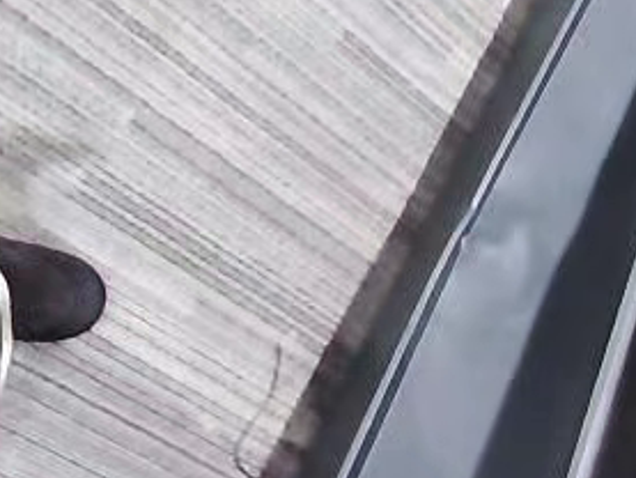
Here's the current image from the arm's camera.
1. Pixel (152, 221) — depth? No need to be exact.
~23 in
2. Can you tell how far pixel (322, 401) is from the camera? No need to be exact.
~25 in
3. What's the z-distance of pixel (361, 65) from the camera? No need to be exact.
~26 in
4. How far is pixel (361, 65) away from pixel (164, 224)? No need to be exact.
~9 in
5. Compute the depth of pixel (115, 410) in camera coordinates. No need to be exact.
~23 in
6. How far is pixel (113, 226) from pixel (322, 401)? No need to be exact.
~9 in
